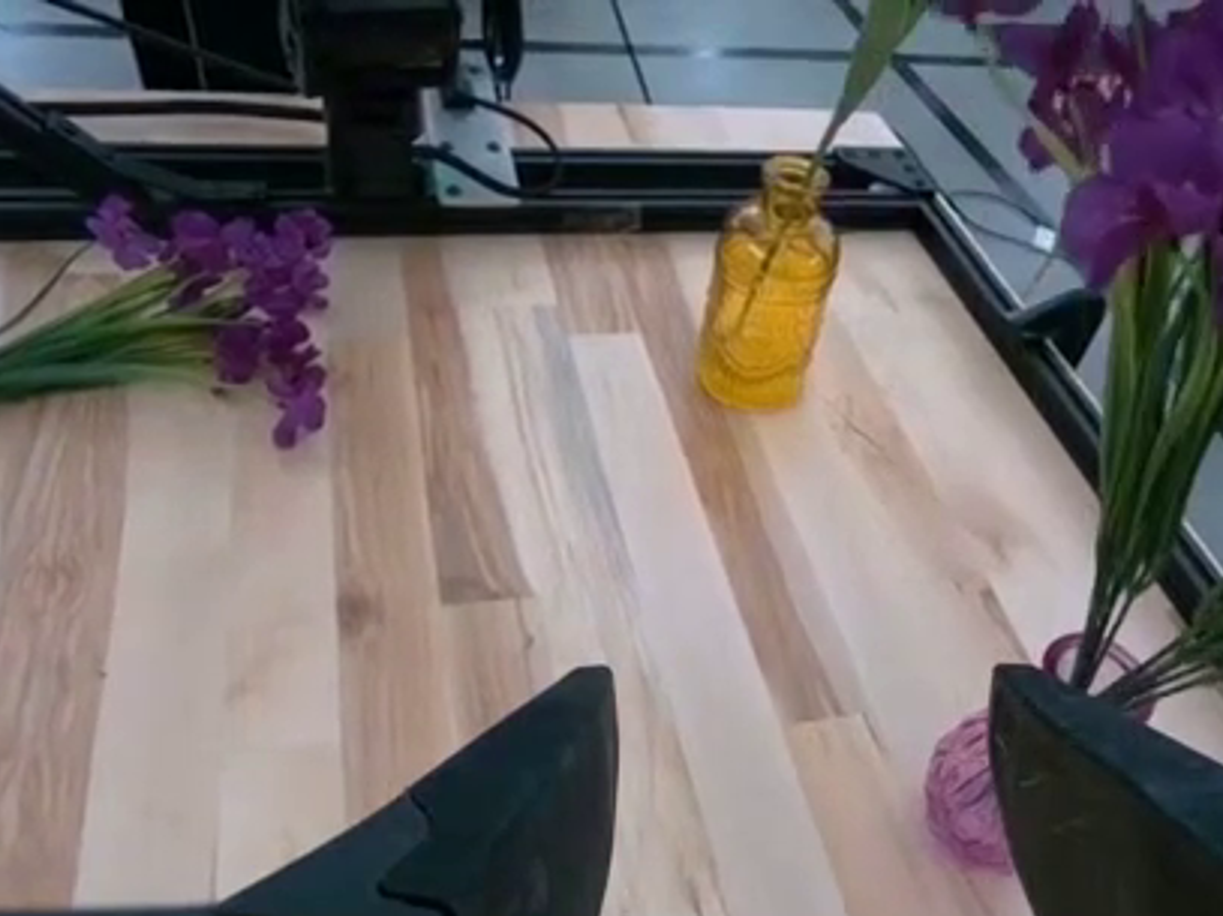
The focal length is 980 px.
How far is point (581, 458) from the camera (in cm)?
50.3
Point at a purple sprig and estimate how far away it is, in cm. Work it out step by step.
Pixel: (250, 274)
Edges: (210, 316), (323, 218)
Span in the image = √((323 − 210)² + (316 − 218)²) = 150 px
Real span ≈ 7.8 cm
Distance = focal length × real span ÷ span in the image = 980 × 7.8 ÷ 150 = 51.0 cm
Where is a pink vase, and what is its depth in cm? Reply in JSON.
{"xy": [963, 809], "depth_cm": 35.9}
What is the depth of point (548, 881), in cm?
7.8
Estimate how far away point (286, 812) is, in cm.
35.6
